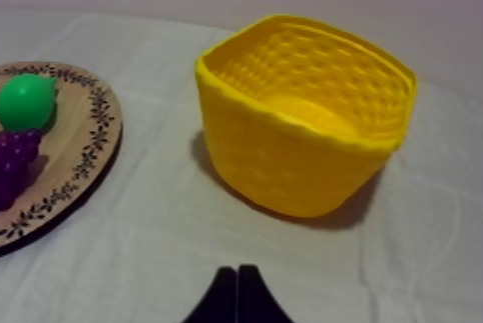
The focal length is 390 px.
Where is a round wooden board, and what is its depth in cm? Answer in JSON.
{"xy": [79, 142], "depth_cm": 35.2}
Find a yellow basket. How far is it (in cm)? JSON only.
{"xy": [307, 93], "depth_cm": 47.2}
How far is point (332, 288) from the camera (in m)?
0.306
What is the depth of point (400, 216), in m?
0.376
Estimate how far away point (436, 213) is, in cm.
39.0
